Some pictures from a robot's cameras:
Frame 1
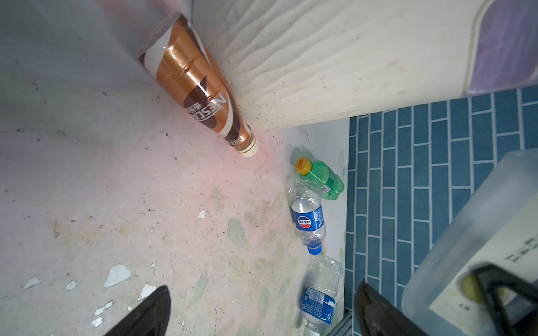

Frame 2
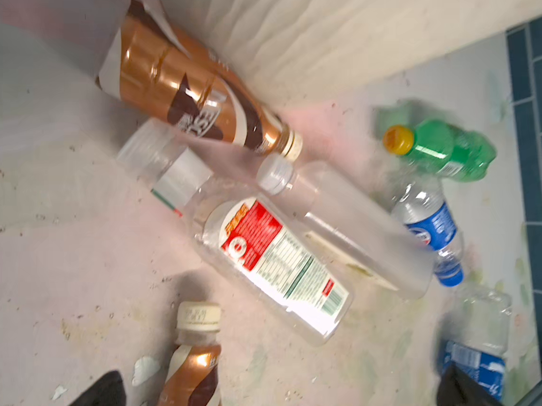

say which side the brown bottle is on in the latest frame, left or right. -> Left
